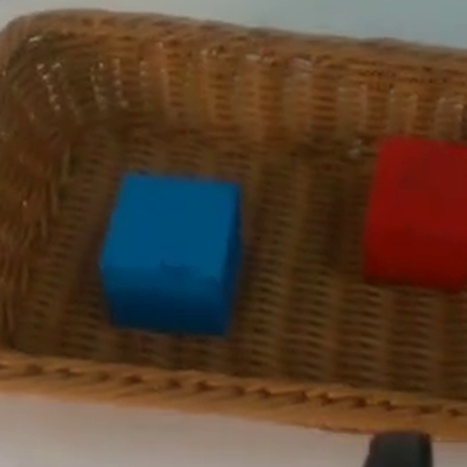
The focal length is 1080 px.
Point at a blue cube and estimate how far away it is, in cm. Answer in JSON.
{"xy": [174, 248], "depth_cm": 44.5}
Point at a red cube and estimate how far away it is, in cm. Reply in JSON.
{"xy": [428, 184], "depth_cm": 47.2}
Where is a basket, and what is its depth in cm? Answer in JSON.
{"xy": [75, 98], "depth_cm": 53.0}
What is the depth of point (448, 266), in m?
0.478
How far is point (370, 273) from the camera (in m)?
0.496
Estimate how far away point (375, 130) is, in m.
0.535
